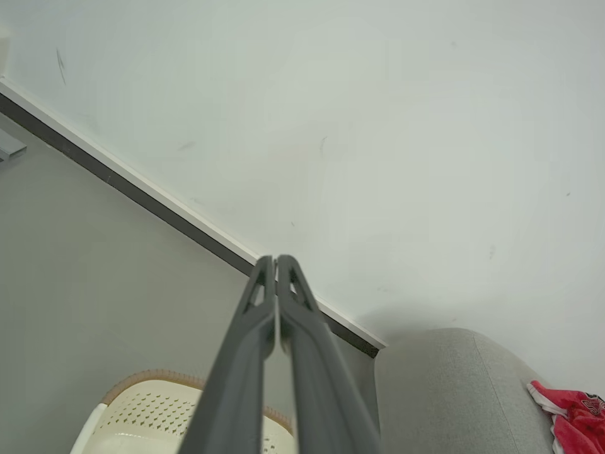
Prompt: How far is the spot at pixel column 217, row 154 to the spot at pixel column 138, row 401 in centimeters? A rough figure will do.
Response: 41 centimetres

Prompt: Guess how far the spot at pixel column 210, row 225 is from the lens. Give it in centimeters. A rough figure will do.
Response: 67 centimetres

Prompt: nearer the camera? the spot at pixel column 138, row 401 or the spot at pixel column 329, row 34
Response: the spot at pixel column 138, row 401

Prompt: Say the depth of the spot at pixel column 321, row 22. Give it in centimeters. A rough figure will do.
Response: 44 centimetres

